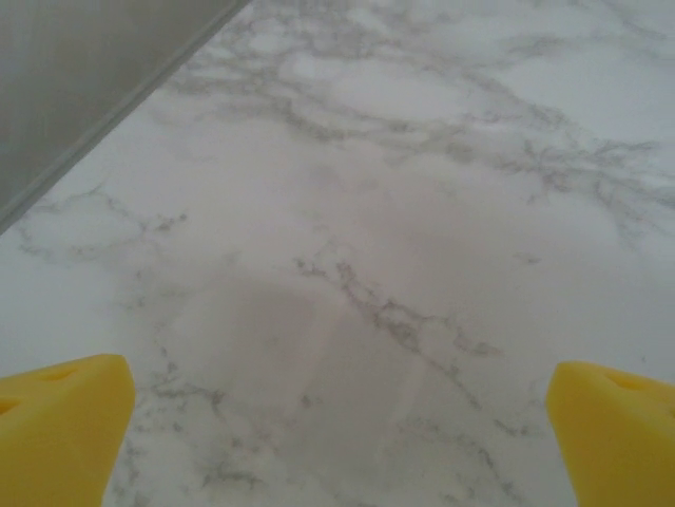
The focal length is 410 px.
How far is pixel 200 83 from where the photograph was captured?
0.262 m

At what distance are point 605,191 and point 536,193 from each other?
0.037 m

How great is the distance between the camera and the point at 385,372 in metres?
0.169

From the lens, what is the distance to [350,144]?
0.234 meters

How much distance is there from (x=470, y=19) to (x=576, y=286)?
0.214 metres

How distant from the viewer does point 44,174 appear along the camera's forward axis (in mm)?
228

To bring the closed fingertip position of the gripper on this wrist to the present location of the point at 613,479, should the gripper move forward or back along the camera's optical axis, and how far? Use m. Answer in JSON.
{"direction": "back", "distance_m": 0.022}

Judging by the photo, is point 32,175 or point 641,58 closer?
point 32,175

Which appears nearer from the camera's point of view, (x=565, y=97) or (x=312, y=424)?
(x=312, y=424)

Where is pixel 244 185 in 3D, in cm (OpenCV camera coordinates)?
(-4.9, -3.6, 22.0)

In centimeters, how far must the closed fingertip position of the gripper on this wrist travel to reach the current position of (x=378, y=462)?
7.6

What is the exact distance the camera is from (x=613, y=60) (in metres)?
0.270

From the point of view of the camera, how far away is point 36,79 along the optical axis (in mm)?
241

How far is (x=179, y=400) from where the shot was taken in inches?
6.46

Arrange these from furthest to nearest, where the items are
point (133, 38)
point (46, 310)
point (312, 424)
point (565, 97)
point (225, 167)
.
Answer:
point (133, 38), point (565, 97), point (225, 167), point (46, 310), point (312, 424)

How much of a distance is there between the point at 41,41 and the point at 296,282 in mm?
217

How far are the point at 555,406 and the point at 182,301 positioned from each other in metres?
0.152

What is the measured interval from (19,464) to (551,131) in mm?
267

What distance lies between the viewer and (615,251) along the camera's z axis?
196 mm

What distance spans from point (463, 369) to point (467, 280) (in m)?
0.041

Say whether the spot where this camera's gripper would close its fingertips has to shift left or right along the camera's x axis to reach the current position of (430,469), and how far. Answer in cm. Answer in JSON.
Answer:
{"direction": "right", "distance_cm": 3.4}

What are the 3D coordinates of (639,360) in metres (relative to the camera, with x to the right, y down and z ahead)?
(0.127, 0.045, 0.170)

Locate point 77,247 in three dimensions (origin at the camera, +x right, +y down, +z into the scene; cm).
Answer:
(-12.7, -0.2, 20.1)

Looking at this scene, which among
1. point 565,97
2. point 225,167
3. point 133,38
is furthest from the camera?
point 133,38

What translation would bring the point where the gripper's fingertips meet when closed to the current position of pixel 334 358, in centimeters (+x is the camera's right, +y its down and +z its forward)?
(-0.1, 1.4, 7.7)

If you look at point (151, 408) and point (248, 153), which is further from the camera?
point (248, 153)

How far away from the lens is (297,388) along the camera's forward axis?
0.545 ft
